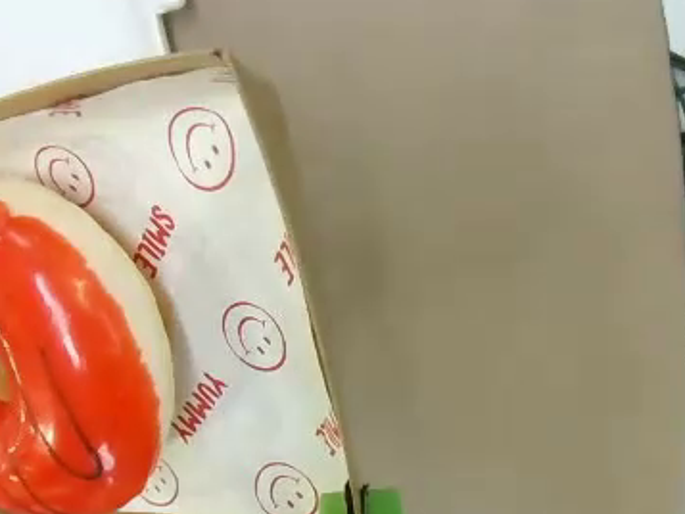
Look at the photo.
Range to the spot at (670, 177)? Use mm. 378 mm
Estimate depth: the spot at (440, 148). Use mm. 381 mm
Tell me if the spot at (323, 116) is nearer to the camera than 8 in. No
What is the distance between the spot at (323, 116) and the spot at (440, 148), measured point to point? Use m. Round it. 0.07 m
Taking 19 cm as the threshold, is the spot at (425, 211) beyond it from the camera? Yes
